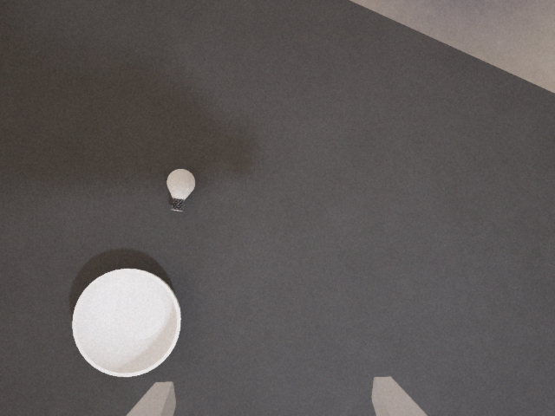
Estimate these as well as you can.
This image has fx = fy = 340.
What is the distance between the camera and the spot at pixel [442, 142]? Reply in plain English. Seen from the camera, the spot at pixel [442, 142] lies at a depth of 35.0 cm.
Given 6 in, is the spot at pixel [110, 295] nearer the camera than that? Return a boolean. False
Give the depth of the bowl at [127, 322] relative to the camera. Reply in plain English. The bowl at [127, 322] has a depth from the camera of 32.6 cm.
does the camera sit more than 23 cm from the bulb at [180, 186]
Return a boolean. True
